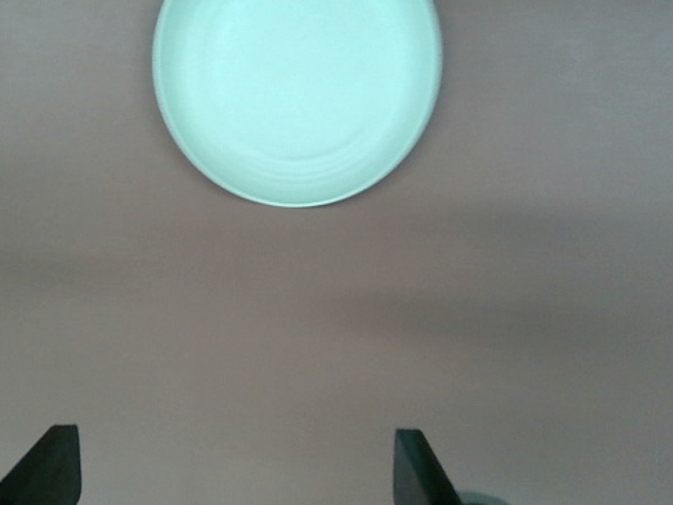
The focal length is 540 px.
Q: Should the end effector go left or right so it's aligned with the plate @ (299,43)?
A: right
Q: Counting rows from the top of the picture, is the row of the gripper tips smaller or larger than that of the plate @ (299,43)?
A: larger
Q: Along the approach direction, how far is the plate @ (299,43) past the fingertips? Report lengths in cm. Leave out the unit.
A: 29.7
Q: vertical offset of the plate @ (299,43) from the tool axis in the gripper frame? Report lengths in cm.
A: up: 19.2
